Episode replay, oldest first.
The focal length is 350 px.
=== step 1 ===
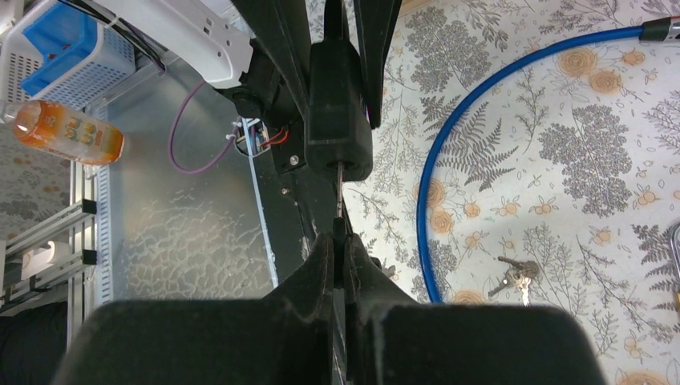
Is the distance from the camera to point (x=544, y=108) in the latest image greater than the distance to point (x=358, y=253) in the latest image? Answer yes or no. Yes
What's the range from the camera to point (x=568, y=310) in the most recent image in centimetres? I'd estimate 36.3 cm.
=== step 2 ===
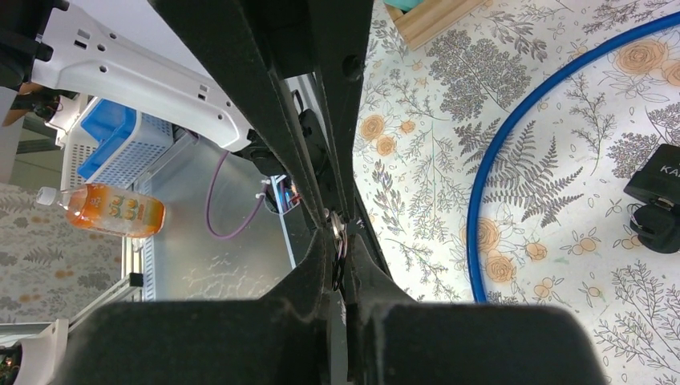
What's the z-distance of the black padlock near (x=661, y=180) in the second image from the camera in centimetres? 28.6 cm.
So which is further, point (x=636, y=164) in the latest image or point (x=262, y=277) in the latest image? Farther: point (x=262, y=277) in the latest image
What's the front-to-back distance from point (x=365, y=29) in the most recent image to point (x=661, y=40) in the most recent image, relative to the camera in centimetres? Point (x=661, y=40) in the most recent image is 23.0 cm farther back.
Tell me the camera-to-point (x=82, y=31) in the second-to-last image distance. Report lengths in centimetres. Approximately 66.8 cm.
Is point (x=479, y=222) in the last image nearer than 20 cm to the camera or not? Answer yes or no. No
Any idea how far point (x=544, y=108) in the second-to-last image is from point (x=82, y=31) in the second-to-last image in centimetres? Around 82.3 cm.
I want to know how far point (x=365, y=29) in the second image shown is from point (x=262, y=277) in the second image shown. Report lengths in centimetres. My estimate is 47.8 cm.
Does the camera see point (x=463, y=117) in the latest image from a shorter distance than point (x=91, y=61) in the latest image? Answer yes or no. No
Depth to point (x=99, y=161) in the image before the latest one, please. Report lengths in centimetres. 68.8 cm or so.
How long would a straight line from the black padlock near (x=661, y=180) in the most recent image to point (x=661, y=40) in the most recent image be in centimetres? approx 15.8 cm
